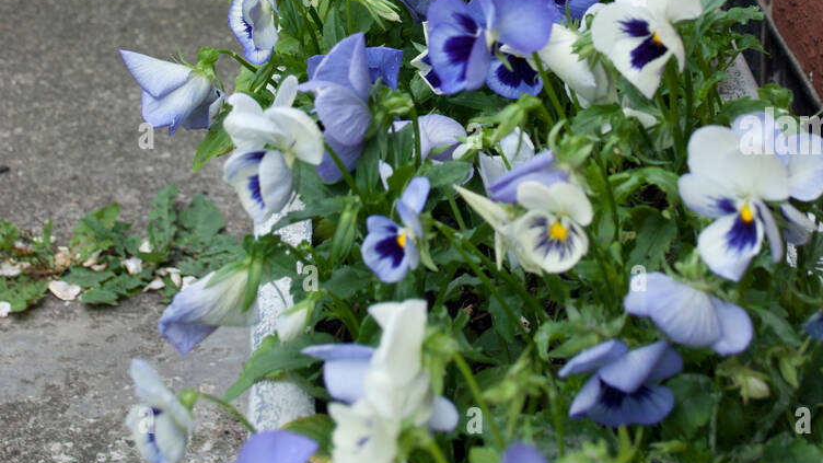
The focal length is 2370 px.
> Find the depth of the pansy with yellow center at (737, 197). Use centimetres.
81.5 cm
> distance camera the blue pansy flower at (347, 97)
Use centimetres.
87.9 cm
> Estimate, in the real 3D scene, the distance from the surface at (172, 245) to the blue pansy flower at (347, 97). Use centimetres.
58.0 cm
